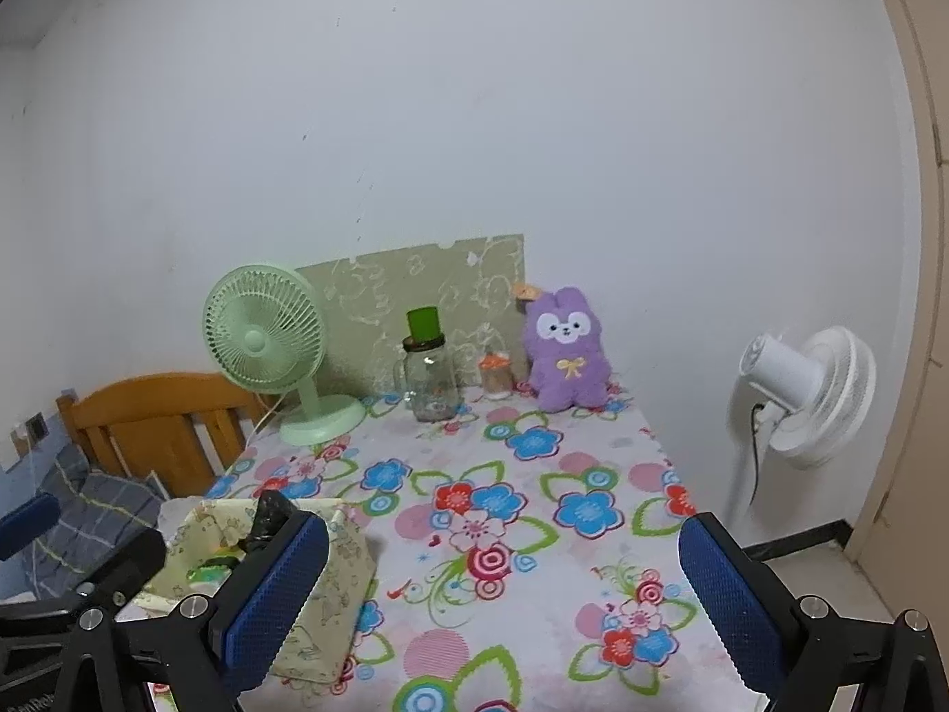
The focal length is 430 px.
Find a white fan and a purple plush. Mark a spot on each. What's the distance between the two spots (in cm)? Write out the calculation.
White fan: at (817, 390), depth ≈ 60.8 cm
Purple plush: at (561, 337), depth ≈ 68.0 cm
Difference across the image ≈ 47.7 cm
Depth difference = 68.0 - 60.8 = 7.2 cm
Total distance = sqrt(difference across the image^2 + depth difference^2) = sqrt(47.7^2 + 7.2^2) = 48.2 cm
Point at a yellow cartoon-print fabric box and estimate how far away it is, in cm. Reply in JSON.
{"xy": [316, 645], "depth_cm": 25.7}
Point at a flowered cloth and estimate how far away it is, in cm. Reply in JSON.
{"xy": [538, 664], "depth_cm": 29.3}
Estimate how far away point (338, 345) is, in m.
0.795
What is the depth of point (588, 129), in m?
0.625
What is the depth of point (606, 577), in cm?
36.9
